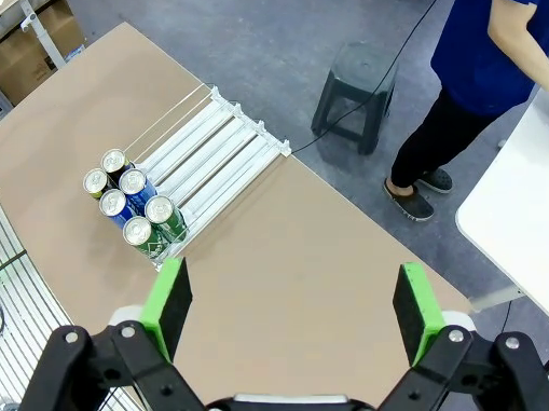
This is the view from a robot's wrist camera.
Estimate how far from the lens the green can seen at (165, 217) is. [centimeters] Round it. approximately 64 cm
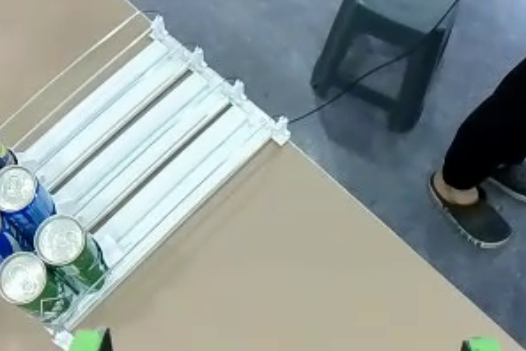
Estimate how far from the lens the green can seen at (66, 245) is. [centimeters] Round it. approximately 60 cm
